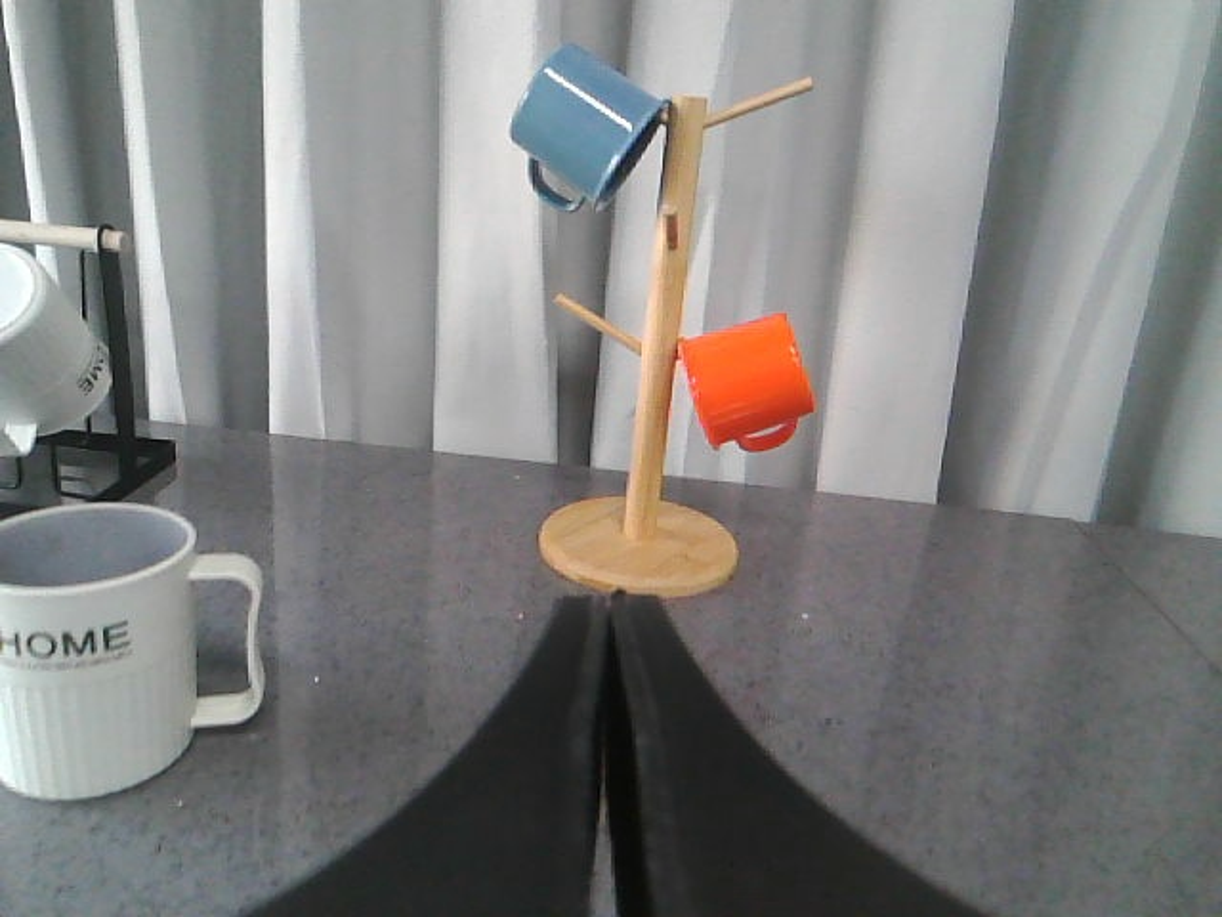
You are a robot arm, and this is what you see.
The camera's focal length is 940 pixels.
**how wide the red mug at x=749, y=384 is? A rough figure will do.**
7 centimetres

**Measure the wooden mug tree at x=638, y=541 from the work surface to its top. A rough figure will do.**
27 centimetres

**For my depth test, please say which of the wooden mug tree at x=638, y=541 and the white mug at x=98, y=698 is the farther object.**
the wooden mug tree

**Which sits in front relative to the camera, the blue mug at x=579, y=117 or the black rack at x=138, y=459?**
the blue mug

